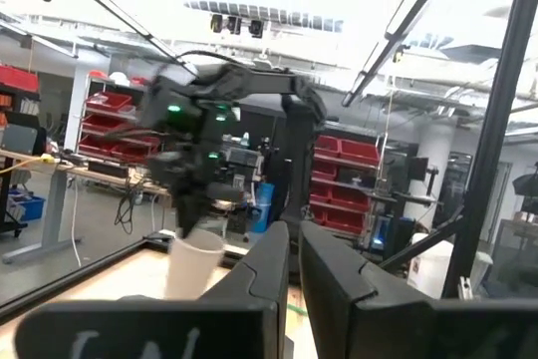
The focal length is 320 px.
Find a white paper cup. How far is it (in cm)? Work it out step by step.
Pixel: (195, 250)
Edges: (170, 262), (215, 267)
Span in the image = sqrt((215 - 170)^2 + (267 - 262)^2) = 45 px
Physical span: about 6.7 cm
Distance = focal length * physical span / span in the image = 320 * 6.7 / 45 = 47.6 cm
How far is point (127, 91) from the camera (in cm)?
476.1
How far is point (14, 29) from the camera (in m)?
4.791
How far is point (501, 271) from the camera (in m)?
3.060
